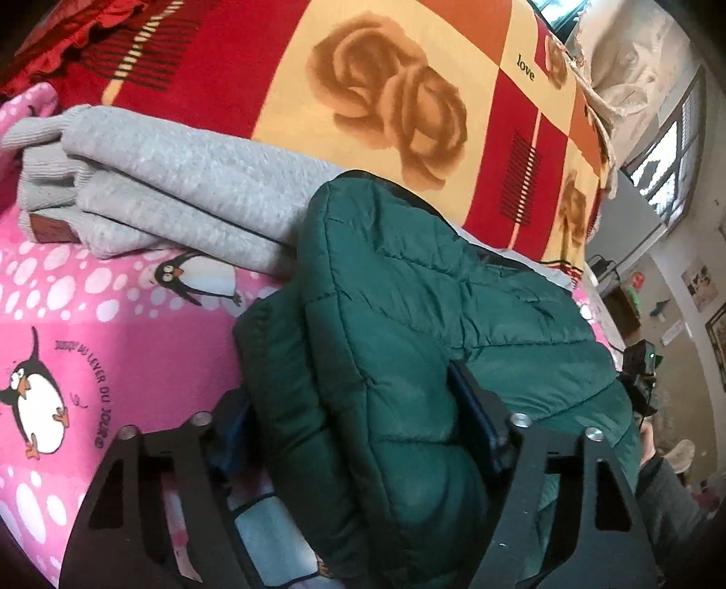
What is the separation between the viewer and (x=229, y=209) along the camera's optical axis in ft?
0.448

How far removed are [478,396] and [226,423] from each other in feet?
0.278

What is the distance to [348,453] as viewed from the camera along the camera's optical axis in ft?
0.241

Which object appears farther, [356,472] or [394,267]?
[394,267]

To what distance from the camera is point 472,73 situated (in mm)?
248

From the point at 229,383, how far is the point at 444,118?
32.4cm

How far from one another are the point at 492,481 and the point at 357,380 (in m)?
0.053

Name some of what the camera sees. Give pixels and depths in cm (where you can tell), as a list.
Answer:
- dark green quilted jacket (408,326): 11.5 cm
- pink penguin blanket (91,317)
- folded grey sweatshirt (159,181): 10.5 cm

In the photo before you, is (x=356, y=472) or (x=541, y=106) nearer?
(x=356, y=472)

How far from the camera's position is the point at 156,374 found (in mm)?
91

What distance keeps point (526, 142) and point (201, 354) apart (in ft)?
1.636

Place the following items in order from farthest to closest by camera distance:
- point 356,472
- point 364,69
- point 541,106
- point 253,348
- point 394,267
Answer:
point 541,106, point 364,69, point 394,267, point 253,348, point 356,472

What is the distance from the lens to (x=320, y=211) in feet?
0.409

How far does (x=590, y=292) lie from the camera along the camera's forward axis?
615 millimetres

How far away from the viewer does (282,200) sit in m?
0.163

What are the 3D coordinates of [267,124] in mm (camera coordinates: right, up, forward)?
(-76, 142, 187)

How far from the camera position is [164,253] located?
0.435 feet

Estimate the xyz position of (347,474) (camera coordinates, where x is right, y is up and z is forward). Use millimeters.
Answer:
(-4, -53, 73)
